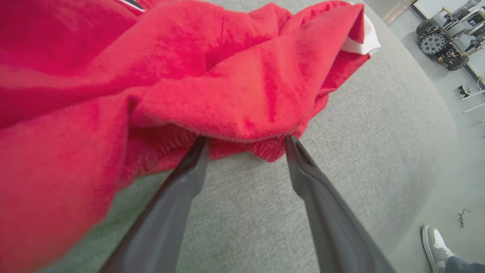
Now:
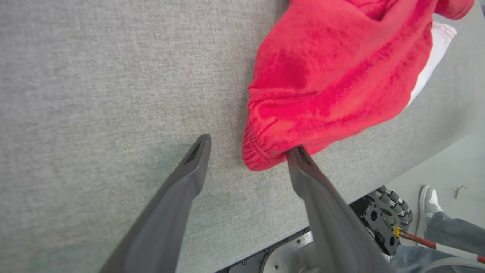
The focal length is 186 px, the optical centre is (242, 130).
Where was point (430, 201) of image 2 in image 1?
[436, 245]
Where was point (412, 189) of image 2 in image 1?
[413, 237]
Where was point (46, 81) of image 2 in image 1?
out of view
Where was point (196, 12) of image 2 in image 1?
out of view
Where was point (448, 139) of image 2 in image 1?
[405, 231]
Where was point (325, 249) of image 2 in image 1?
on the gripper
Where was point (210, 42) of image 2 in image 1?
out of view
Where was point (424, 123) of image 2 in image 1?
hidden
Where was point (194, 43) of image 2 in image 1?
out of view
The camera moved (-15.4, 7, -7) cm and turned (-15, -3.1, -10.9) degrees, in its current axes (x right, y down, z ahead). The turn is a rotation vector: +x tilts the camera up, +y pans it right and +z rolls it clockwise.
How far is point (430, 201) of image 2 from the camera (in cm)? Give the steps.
In image 1: (436, 245)
Lens distortion: too large to triangulate
Depth by eye: about 74.5 cm
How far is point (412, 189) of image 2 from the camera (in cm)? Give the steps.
In image 1: (413, 237)
Lens distortion: too large to triangulate
Depth by eye: about 75.5 cm
